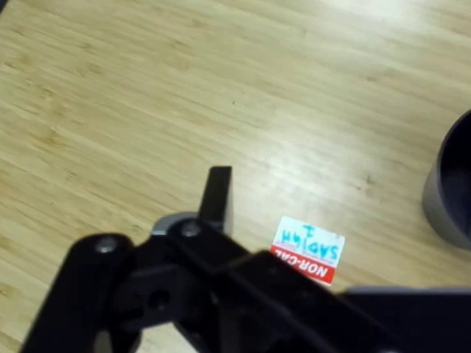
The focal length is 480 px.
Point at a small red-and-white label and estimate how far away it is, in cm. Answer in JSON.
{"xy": [308, 245], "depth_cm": 35.5}
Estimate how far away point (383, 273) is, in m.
0.342
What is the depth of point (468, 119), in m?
0.269
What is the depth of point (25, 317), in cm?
37.5
